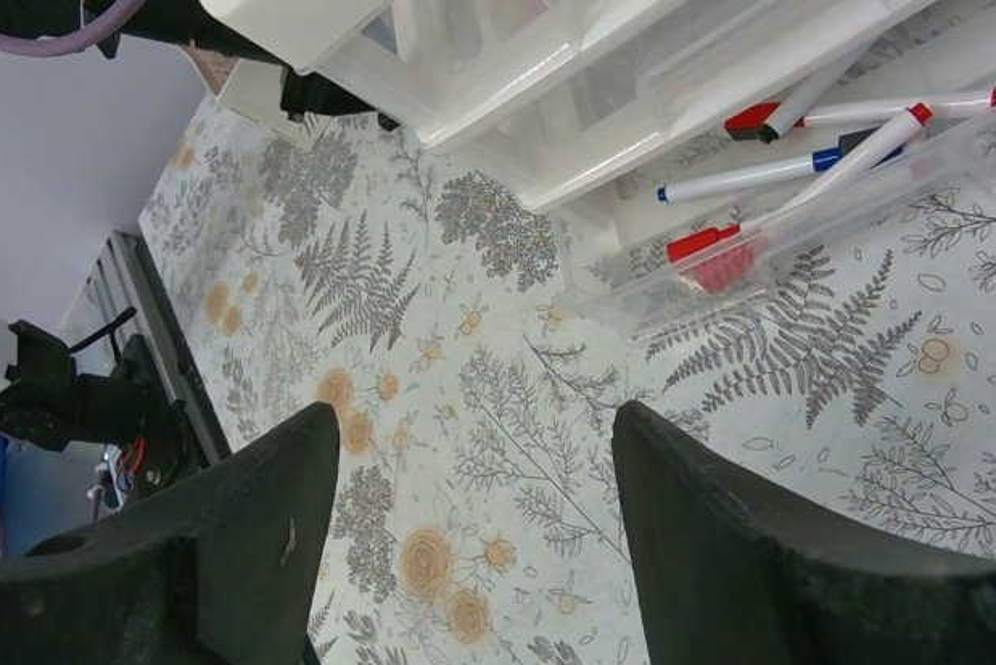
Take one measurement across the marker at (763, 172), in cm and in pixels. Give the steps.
Physical span ≈ 8.6 cm
Edge pixels: (662, 200), (855, 147)
Span in the image = sqrt((855 - 662)^2 + (200 - 147)^2) = 200 px
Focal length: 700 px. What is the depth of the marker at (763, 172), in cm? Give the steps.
Depth = focal length * physical span / span in the image = 700 * 8.6 / 200 = 30.1 cm
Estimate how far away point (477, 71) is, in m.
0.250
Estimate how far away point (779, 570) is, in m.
0.066
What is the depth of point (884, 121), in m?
0.285
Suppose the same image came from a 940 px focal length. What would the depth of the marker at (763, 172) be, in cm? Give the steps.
Depth = focal length * physical span / span in the image = 940 * 8.6 / 200 = 40.4 cm
